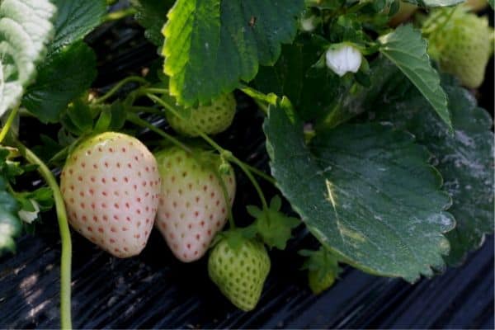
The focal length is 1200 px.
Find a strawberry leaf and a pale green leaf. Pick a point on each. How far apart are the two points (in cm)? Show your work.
Strawberry leaf: pixel (449, 153), depth: about 46.4 cm
Pale green leaf: pixel (416, 66), depth: about 40.0 cm
Difference in the image plane: about 3.6 cm
Depth difference = 46.4 - 40.0 = 6.4 cm
Straight-line distance = sqrt(difference in the image plane^2 + depth difference^2) = sqrt(3.6^2 + 6.4^2) = 7.3 cm
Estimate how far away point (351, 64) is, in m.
0.408
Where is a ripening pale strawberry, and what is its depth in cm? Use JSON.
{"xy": [111, 191], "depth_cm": 38.9}
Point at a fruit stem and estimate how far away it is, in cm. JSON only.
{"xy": [219, 149], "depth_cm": 40.6}
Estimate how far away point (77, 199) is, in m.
0.392
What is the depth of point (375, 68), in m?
0.458
